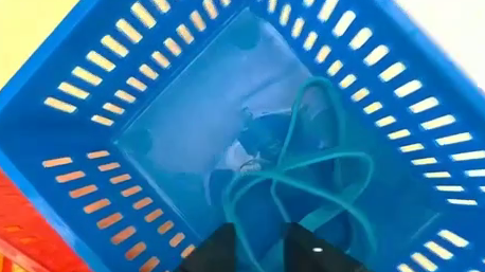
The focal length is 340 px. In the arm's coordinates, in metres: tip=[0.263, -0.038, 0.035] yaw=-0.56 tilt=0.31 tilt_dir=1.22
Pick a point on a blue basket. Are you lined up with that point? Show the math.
Blue basket: at (75, 111)
Spot straight below the gripper: (256, 217)
Offset right in the image ≈ -0.068 m
Offset up in the image ≈ 0.044 m
Image right, in the arm's axes = (cos(yaw), sin(yaw)) = (cos(-0.56), sin(-0.56)) = (0.847, -0.531)
Image up, in the arm's axes = (-sin(yaw), cos(yaw)) = (0.531, 0.847)
Move = offset right · image right + offset up · image up = -0.068 · (0.847, -0.531) + 0.044 · (0.531, 0.847) = (-0.034, 0.073) m
Target = tip + move = (0.263, -0.038) + (-0.034, 0.073) = (0.229, 0.035) m
Distance to move = √((-0.034)² + 0.073²) = 0.081 m
Lined up (within 0.02 m)? 0.081 ≥ 0.02, so no
